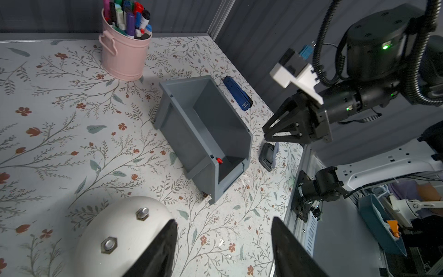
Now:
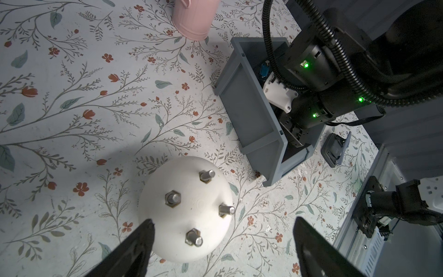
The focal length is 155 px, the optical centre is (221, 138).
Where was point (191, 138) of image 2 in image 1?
[133, 176]
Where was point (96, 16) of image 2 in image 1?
[5, 69]
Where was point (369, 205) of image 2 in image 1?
[302, 195]
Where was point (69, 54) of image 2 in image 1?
out of view
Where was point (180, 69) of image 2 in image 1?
[115, 111]
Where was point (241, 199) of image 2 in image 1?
[193, 222]
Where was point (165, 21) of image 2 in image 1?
[94, 66]
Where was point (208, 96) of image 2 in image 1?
[148, 131]
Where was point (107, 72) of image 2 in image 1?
[24, 126]
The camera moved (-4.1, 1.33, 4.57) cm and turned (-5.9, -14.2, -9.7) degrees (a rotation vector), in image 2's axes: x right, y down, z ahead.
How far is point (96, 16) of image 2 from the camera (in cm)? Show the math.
Same point in image 1: (5, 69)
Lens distortion: small, but non-square pixels can throw off triangulation
Depth: about 29.6 cm
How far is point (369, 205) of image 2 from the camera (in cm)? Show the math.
Same point in image 1: (302, 195)
Lens distortion: small
With the camera's turn undone = (302, 195) rotated by (5.9, 14.2, 9.7) degrees = (343, 203)
Shift in x = 343 - 369 = -26 px
Pixels from centre = 343 - 221 = 122 px
Depth = (focal length * move right - pixels from centre * move ahead) / shift = (155 * (-4.1) - 122 * 4.57) / (-26) = (-635.5 - 557.54) / (-26) = -1193.04 / (-26) = 45.9 cm
